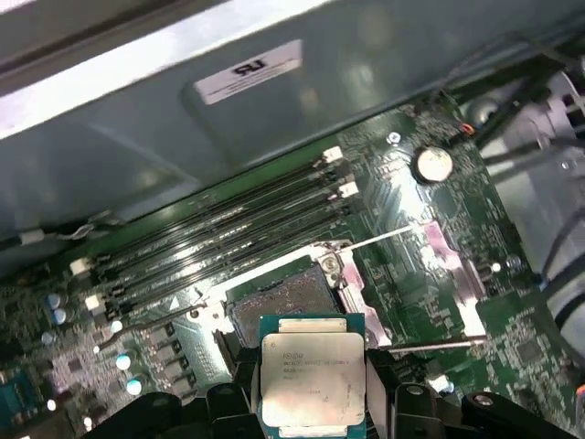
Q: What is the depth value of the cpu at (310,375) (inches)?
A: 5.9 in.
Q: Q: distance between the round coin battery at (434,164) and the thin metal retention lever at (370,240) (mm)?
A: 57 mm.
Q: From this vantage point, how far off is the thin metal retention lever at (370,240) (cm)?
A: 21.1 cm.
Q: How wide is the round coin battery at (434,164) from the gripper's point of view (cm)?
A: 2.3 cm.
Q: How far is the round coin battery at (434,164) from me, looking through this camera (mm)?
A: 207 mm.
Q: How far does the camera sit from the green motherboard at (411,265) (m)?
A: 0.212 m.
